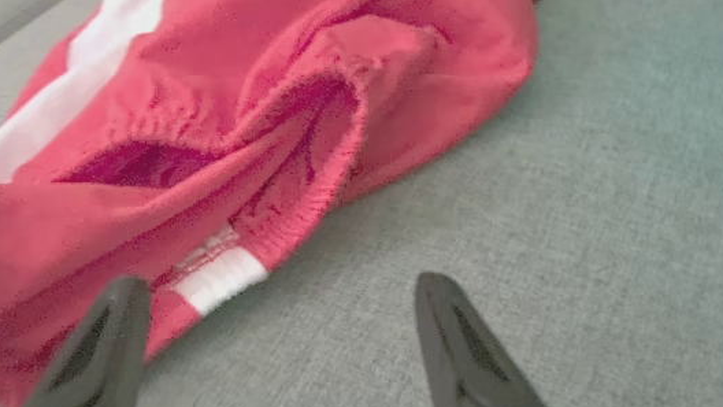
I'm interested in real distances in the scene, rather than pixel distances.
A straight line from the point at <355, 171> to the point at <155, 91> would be 0.063 meters long.
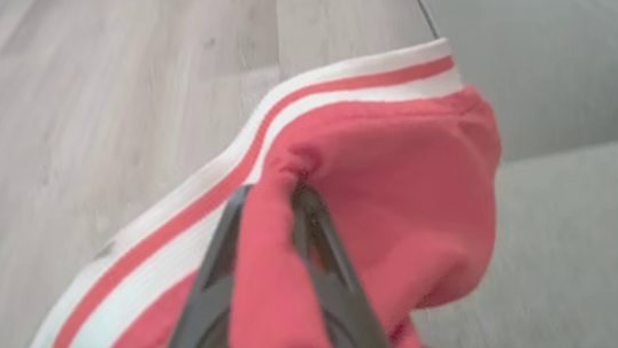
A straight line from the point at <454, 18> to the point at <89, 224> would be 0.624 meters long.
